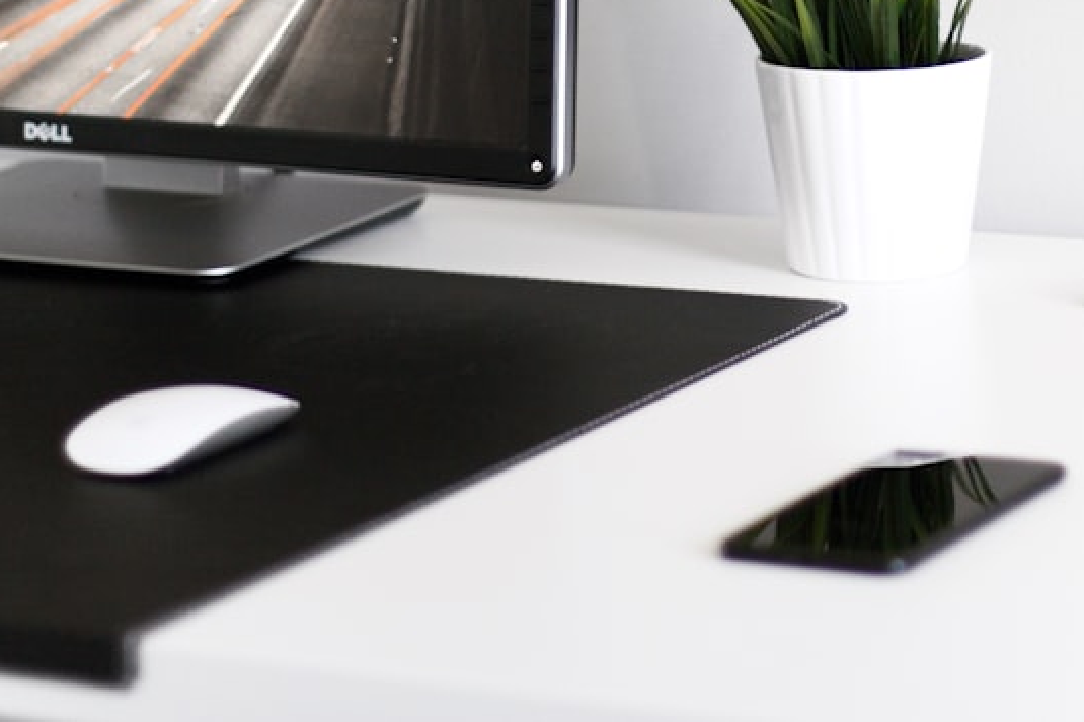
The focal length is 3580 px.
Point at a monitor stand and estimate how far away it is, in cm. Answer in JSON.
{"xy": [130, 213], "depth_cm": 182.8}
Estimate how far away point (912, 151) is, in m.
1.71
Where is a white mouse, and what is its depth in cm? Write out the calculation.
Position in the image: (171, 426)
Edge pixels: (65, 451), (296, 400)
Span in the image = sqrt((296 - 65)^2 + (451 - 400)^2) = 237 px
True span ≈ 9.5 cm
Depth = focal length * true span / span in the image = 3580 * 9.5 / 237 = 143.5 cm
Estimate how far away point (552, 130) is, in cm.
170.4
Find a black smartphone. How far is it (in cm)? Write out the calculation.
Position in the image: (892, 512)
Edge pixels: (726, 552), (1062, 471)
Span in the image = sqrt((1062 - 726)^2 + (552 - 471)^2) = 346 px
True span ≈ 13.2 cm
Depth = focal length * true span / span in the image = 3580 * 13.2 / 346 = 136.6 cm
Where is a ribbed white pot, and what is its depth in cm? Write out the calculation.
Position in the image: (876, 165)
Edge pixels: (841, 278), (906, 69)
Span in the image = sqrt((906 - 841)^2 + (278 - 69)^2) = 219 px
True span ≈ 10.5 cm
Depth = focal length * true span / span in the image = 3580 * 10.5 / 219 = 171.6 cm
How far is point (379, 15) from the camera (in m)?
1.73
